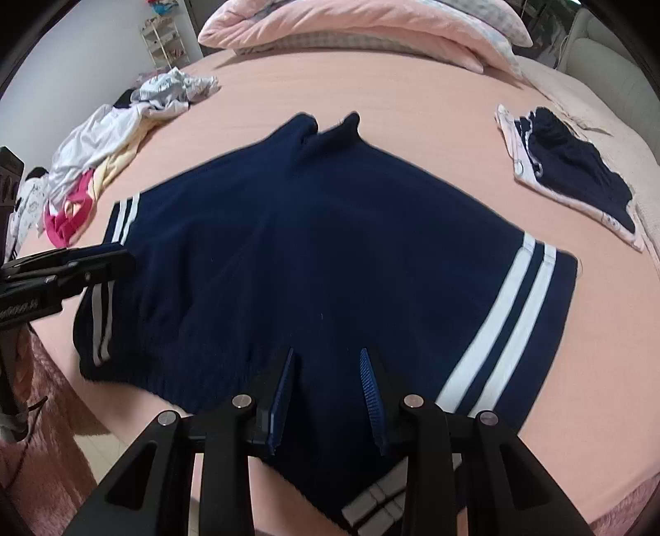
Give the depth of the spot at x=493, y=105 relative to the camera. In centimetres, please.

26.7 centimetres.

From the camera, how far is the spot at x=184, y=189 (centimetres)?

21.6 centimetres.

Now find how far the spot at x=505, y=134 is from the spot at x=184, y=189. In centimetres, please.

37.0 centimetres.

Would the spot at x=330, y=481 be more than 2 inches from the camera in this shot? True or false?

True.

